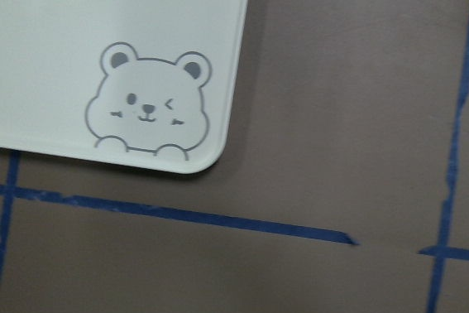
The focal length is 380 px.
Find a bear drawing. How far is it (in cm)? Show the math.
Position in the image: (147, 103)
Edge pixels: (97, 92), (203, 108)
Span in pixels = √((203 - 97)² + (108 - 92)²) = 107 px
Real span ≈ 9.9 cm
Depth = focal length · real span / span in pixels = 380 · 9.9 / 107 = 35.2 cm
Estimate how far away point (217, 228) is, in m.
0.347
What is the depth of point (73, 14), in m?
0.353
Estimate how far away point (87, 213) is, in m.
0.349
